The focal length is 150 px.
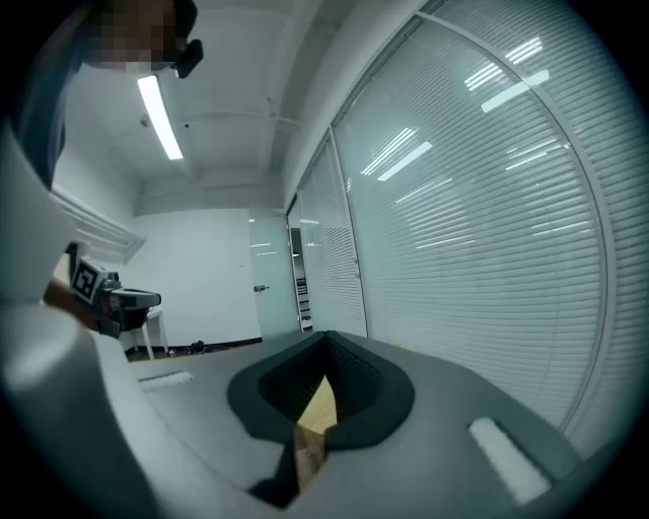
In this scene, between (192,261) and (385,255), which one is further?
(192,261)

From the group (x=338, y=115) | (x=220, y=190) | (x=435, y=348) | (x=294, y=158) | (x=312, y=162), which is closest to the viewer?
(x=435, y=348)

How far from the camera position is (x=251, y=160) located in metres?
2.511

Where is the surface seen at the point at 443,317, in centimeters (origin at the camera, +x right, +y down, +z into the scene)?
(48.9, 25.4, 52.2)

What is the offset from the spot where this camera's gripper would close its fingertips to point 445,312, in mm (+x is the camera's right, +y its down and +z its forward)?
(497, 176, 409)

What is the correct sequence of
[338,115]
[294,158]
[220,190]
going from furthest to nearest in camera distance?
[220,190], [294,158], [338,115]

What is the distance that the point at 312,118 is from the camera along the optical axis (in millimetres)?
1330

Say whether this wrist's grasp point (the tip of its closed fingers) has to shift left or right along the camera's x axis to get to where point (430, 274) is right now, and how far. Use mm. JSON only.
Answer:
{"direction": "right", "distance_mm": 452}

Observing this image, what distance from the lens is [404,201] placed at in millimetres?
659

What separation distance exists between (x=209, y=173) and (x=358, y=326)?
3560 millimetres

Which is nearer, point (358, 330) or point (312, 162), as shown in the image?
point (358, 330)

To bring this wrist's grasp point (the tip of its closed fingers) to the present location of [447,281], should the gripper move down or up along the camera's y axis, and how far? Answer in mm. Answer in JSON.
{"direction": "down", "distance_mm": 43}

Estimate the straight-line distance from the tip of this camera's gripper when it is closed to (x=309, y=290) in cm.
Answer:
184.2

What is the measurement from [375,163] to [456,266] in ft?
2.216

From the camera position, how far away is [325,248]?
4.686 ft

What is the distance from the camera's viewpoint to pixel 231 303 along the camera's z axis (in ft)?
7.300

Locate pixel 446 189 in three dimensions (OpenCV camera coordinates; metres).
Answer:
(0.463, -0.262, 0.472)

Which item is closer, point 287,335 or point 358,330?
point 358,330

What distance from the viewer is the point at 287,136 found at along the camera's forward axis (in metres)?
2.126

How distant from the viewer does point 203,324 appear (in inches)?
77.43

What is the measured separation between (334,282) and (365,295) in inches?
15.91

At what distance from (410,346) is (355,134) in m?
1.339

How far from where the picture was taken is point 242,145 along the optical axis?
6.932 feet

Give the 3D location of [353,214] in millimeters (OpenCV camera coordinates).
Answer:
(185, -292, 1017)

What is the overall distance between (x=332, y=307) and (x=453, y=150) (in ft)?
4.608

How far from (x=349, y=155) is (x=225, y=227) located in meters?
2.395

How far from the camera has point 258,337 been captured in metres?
2.292
